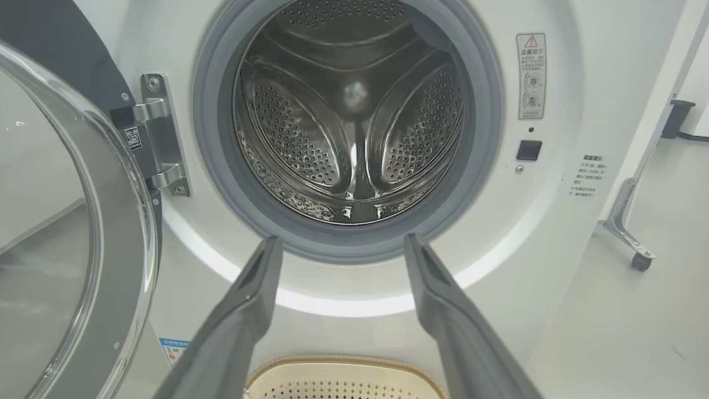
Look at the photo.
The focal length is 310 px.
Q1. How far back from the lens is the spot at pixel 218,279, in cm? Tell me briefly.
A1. Roughly 40.3 cm from the viewpoint.

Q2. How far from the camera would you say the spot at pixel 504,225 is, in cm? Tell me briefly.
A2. The spot at pixel 504,225 sits about 37.6 cm away.

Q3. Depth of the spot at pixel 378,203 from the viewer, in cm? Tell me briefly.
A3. It's roughly 39.9 cm from the lens.

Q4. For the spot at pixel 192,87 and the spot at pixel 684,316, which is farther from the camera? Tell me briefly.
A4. Looks like the spot at pixel 684,316.

